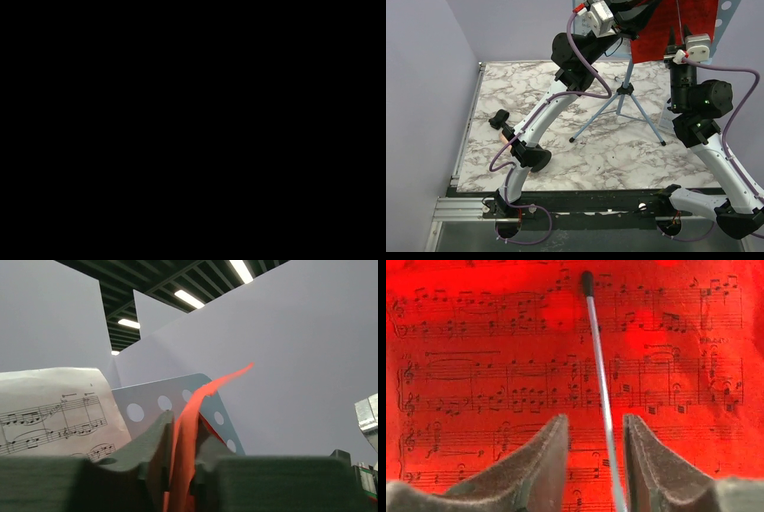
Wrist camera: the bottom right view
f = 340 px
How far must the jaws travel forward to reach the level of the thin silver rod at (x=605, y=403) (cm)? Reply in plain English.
I'd say 2.1cm.

